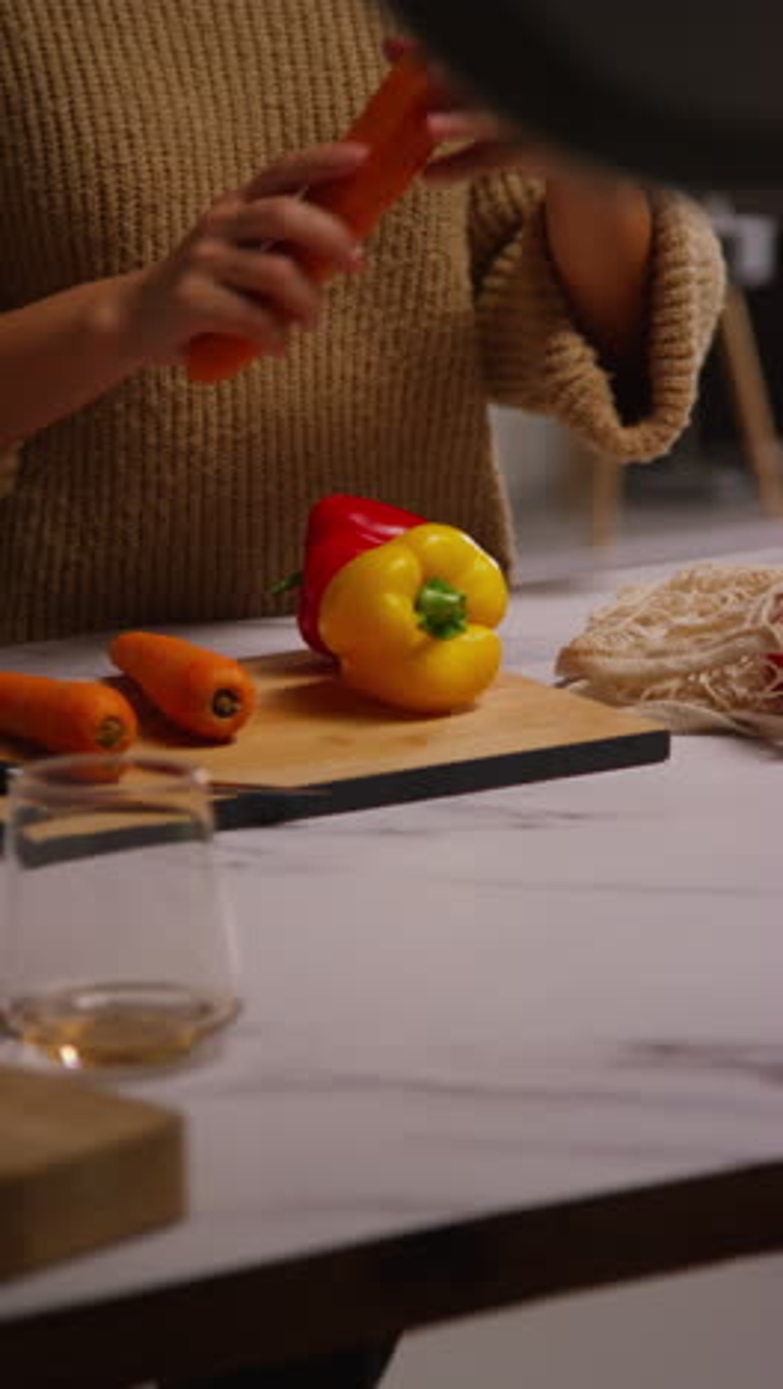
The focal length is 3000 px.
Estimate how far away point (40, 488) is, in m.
1.742
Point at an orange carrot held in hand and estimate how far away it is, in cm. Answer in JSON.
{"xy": [351, 194], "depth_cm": 130.8}
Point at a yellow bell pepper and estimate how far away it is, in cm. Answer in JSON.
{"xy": [416, 618], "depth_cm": 146.5}
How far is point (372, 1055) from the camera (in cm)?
109.2
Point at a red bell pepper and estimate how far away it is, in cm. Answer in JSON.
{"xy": [339, 547], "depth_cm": 152.9}
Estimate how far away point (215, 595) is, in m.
1.762
